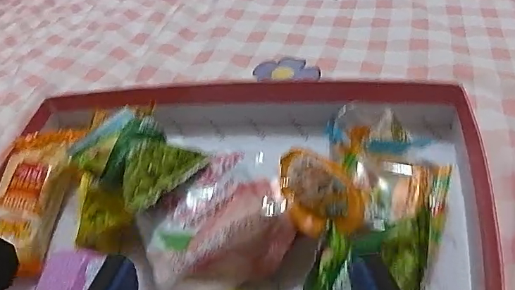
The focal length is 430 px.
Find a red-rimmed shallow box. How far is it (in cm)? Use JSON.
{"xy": [271, 120], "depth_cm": 26.7}
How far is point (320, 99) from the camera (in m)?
0.251
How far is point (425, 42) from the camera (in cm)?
32.6
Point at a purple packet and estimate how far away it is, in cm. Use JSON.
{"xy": [67, 276], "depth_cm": 20.4}
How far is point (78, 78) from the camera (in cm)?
35.9
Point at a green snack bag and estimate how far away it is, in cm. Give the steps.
Location: (158, 168)
Endpoints: (138, 142), (172, 189)
Apparent span = sqrt((172 - 138)**2 + (189 - 142)**2) = 58 px
Physical span ~ 2.8 cm
Distance from the camera = focal length * physical span / apparent span = 430 * 2.8 / 58 = 20.8 cm
